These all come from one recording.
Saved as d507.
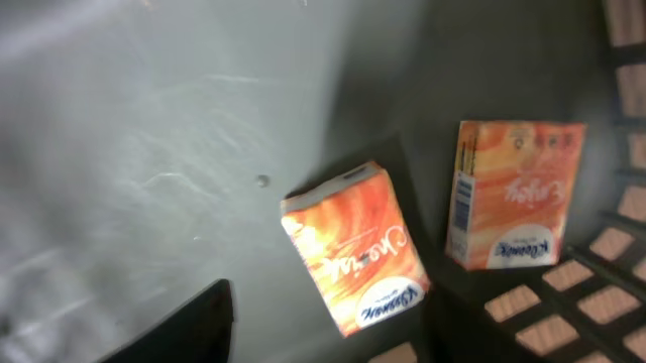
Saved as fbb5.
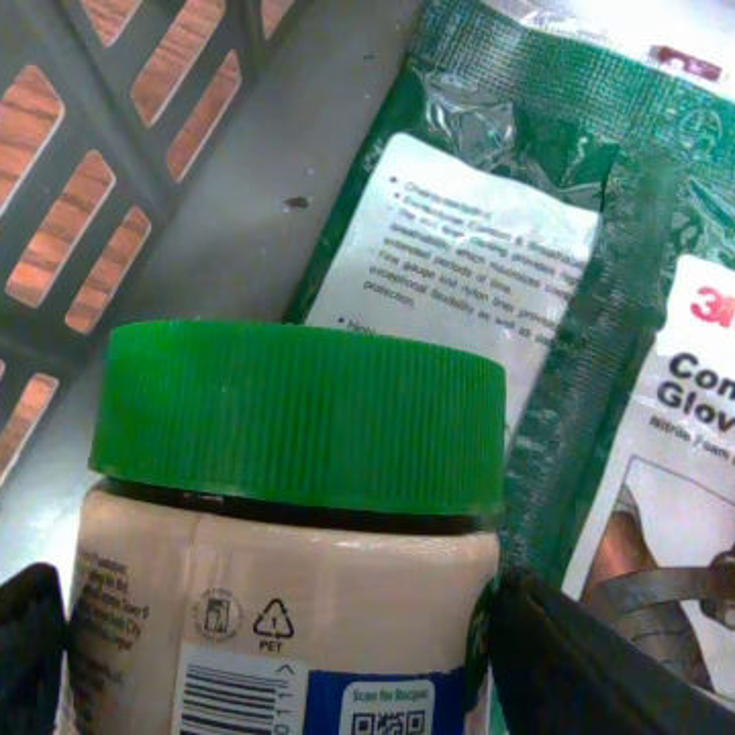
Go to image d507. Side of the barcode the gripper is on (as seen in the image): left
